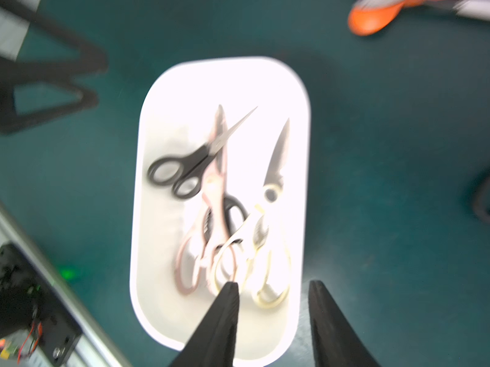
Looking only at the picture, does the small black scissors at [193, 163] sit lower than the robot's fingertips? No.
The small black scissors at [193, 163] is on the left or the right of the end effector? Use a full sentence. Compared with the jaws, the small black scissors at [193, 163] is off to the left.
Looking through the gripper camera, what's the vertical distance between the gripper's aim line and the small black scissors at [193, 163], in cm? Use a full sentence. In the end effector frame, the vertical misalignment between the approach axis and the small black scissors at [193, 163] is 0.2 centimetres up.
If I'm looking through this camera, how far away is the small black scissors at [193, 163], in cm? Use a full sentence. Along the camera's viewing axis, the small black scissors at [193, 163] is 23.0 centimetres out.
